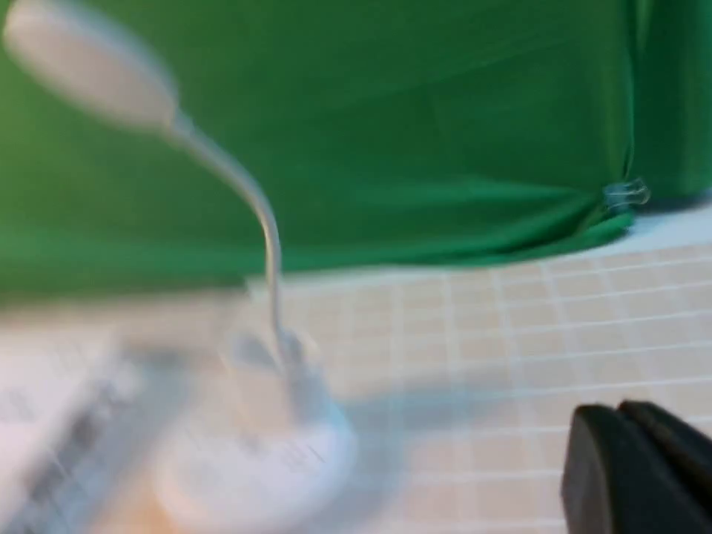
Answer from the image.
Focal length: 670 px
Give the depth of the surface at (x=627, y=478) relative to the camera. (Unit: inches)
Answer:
3.5 in.
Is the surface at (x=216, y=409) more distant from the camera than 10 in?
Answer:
Yes.
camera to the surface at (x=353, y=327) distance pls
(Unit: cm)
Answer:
62.6 cm.
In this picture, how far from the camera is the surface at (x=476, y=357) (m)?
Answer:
0.564 m.
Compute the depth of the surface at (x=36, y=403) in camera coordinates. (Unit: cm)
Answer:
50.7 cm.
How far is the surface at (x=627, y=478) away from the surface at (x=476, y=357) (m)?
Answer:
0.483 m.
